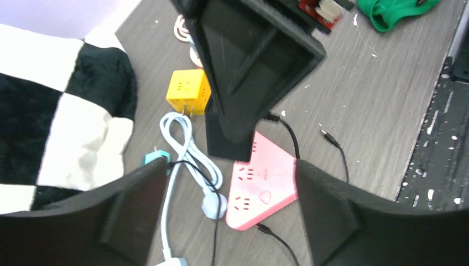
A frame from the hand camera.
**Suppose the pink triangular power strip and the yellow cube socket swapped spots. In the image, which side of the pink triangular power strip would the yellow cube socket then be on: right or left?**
right

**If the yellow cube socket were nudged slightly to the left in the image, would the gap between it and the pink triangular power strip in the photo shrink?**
no

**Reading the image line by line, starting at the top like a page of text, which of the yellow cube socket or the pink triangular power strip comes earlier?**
the yellow cube socket

